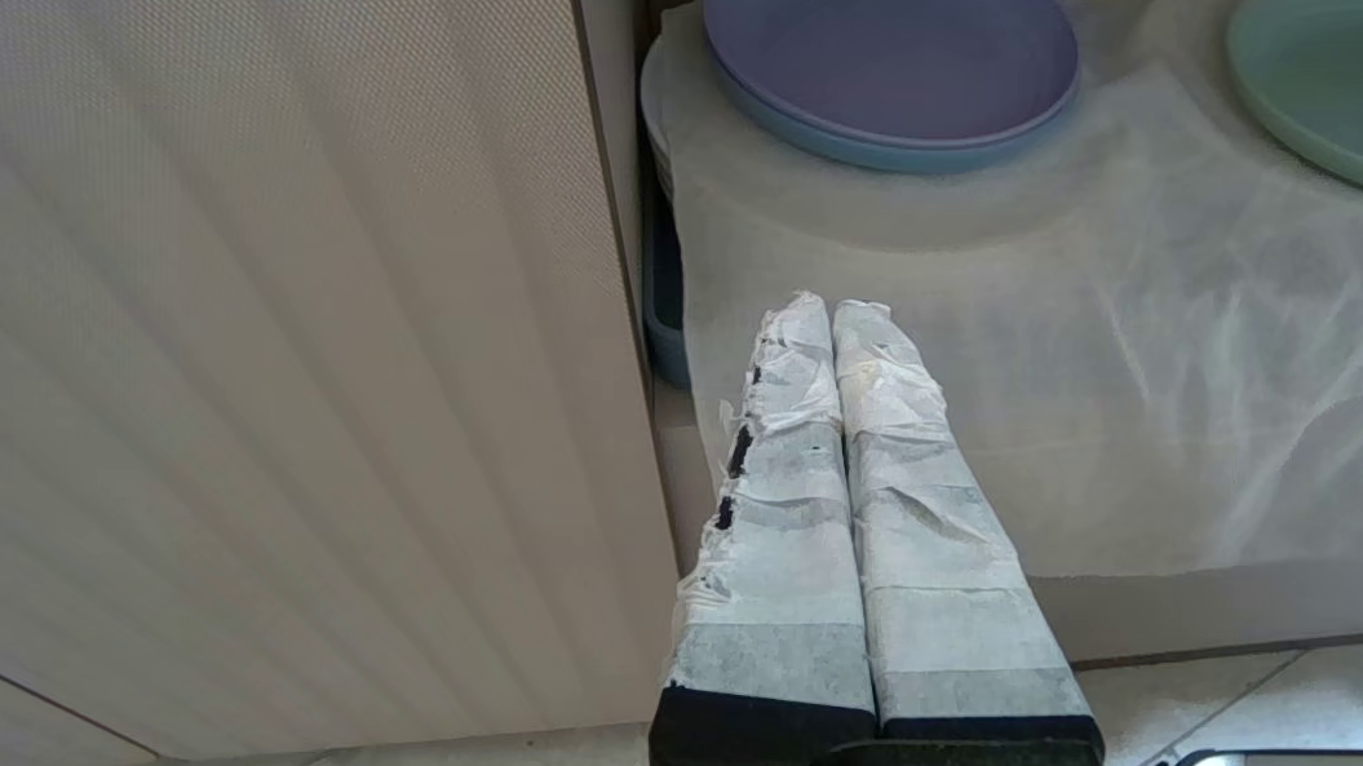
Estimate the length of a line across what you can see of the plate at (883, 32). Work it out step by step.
Actual size ≈ 19.3 cm
Endpoints: (705, 13), (1077, 53)
Apparent size = √((1077 − 705)² + (53 − 13)²) = 374 px
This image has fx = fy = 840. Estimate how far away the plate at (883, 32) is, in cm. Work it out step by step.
Distance = focal length × actual size ÷ apparent size = 840 × 19.3 ÷ 374 = 43.3 cm
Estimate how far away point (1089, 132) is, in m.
0.417
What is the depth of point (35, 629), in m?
0.455
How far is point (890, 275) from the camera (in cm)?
34.9
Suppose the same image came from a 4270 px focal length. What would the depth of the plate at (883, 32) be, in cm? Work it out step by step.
Distance = focal length × actual size ÷ apparent size = 4270 × 19.3 ÷ 374 = 220.4 cm
